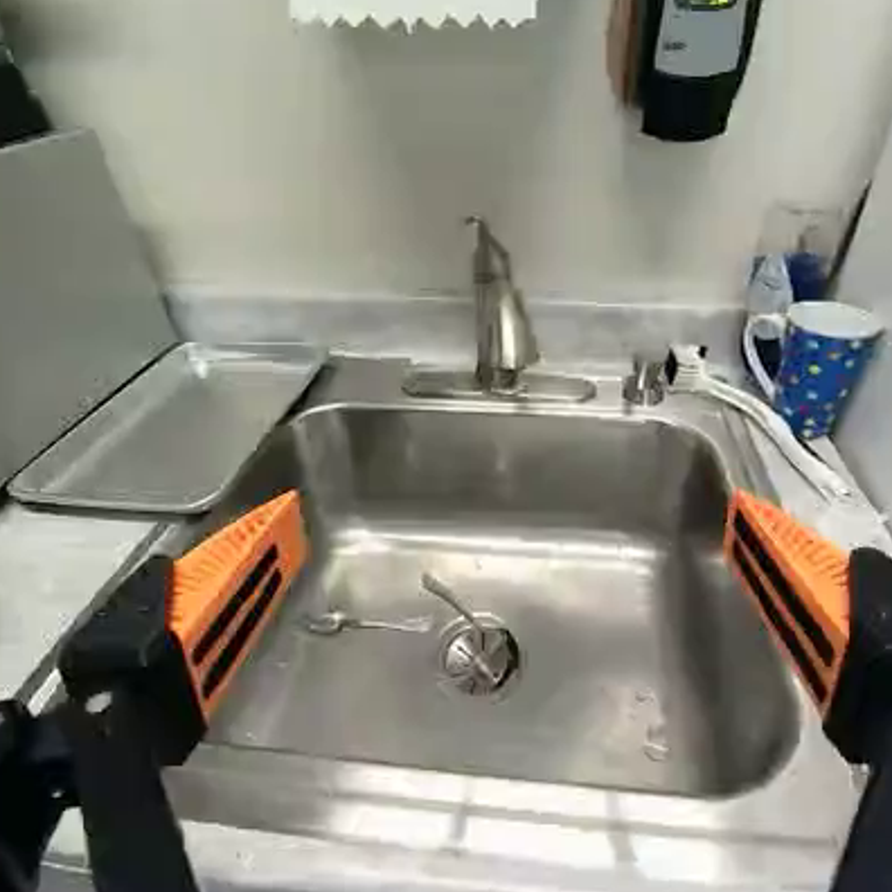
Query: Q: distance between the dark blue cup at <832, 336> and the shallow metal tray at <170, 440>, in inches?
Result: approximately 28.6 in
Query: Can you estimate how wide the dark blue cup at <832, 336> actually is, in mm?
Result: approximately 136 mm
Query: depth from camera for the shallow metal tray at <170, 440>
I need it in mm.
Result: approximately 617 mm
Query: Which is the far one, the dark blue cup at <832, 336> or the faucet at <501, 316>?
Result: the dark blue cup
